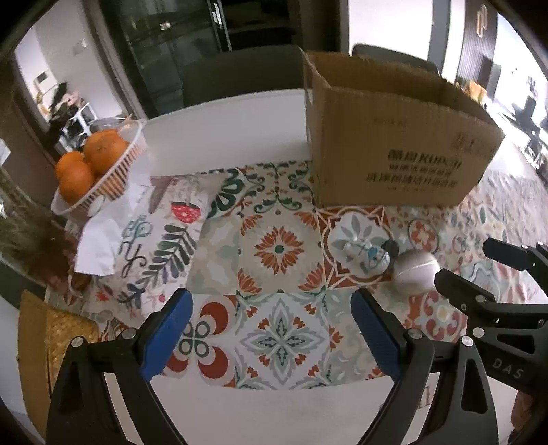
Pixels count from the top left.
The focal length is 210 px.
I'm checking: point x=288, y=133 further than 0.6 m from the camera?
no
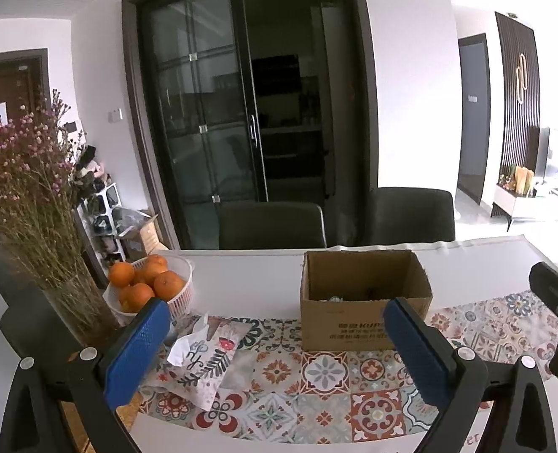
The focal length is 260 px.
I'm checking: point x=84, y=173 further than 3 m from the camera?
no
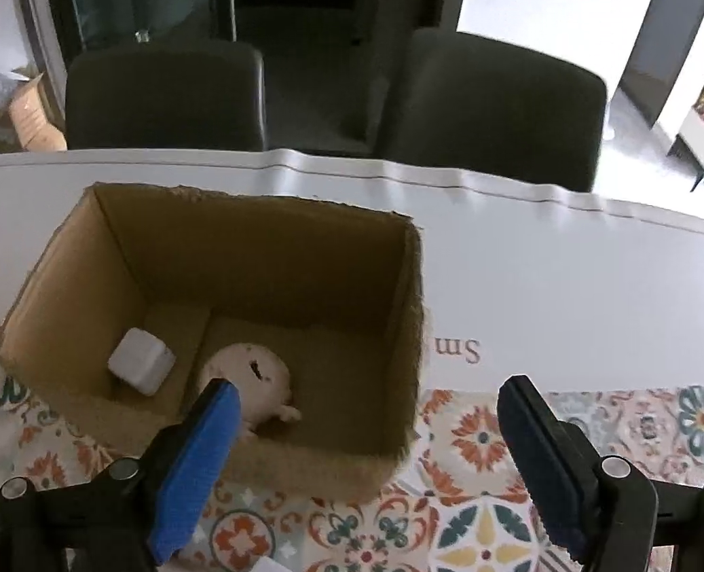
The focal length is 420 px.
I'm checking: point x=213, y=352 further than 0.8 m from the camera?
no
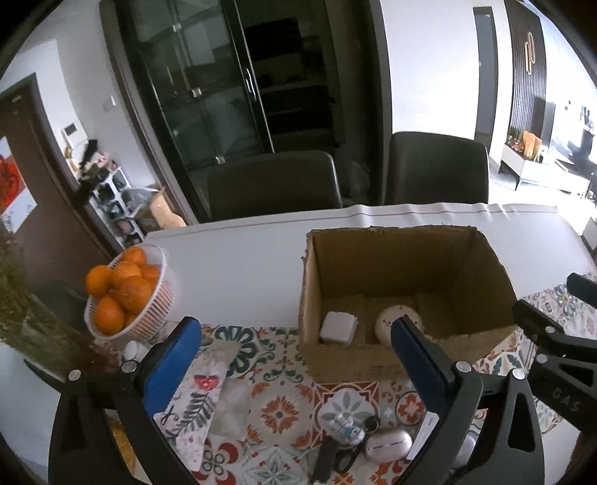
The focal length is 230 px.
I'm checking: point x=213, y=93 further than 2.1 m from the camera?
no
